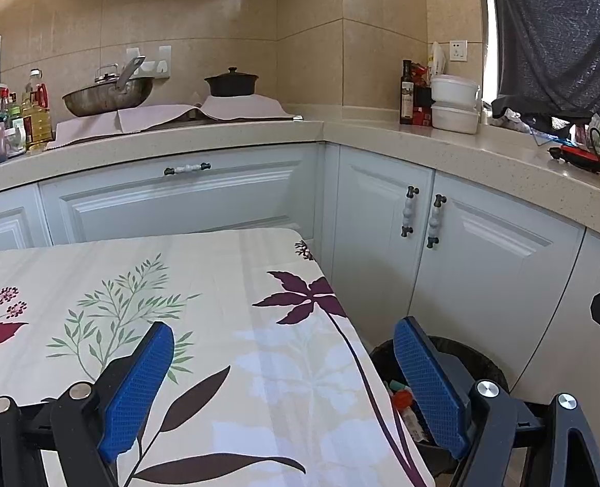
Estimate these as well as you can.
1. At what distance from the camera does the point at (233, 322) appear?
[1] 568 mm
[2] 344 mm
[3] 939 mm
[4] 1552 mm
2
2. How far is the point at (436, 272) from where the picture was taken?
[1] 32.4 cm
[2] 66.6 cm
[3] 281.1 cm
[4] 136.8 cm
2
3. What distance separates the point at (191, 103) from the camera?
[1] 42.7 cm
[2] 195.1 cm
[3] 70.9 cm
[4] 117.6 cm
4
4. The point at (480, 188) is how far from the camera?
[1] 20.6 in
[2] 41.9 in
1
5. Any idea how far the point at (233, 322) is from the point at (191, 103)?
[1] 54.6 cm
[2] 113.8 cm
2
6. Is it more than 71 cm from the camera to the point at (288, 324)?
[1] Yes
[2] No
2
